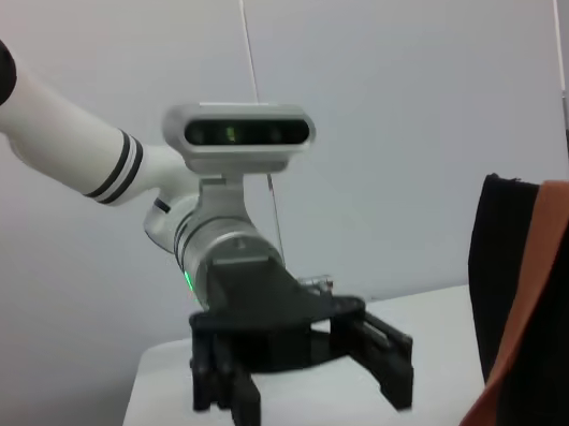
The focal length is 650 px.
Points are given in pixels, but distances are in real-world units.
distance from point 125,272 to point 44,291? Approximately 10 centimetres.
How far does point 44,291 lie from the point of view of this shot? Approximately 81 centimetres.
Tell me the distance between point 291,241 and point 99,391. That's roughly 30 centimetres.
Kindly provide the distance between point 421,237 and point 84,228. approx 43 centimetres
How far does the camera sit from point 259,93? Somewhere near 82 centimetres.
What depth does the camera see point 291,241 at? It's roughly 85 centimetres from the lens.
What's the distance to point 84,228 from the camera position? The camera is 81 centimetres from point 84,228.
